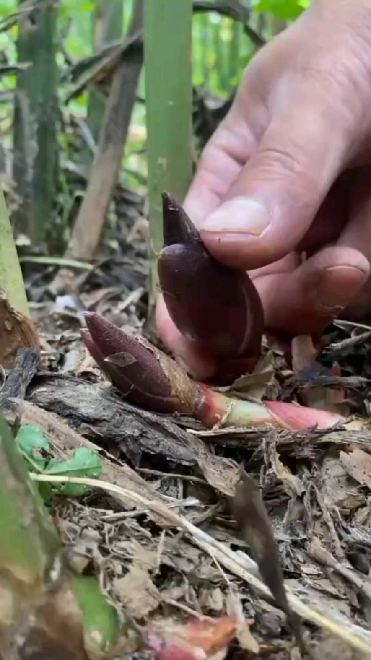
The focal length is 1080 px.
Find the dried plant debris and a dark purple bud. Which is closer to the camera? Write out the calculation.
Dried plant debris: pixel (263, 546), depth: about 25.6 cm
Dark purple bud: pixel (207, 291), depth: about 33.8 cm
Depths: 25.6 < 33.8
Answer: dried plant debris
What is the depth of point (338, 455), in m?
0.329
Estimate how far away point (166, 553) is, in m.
0.277
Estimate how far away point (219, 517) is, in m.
0.300
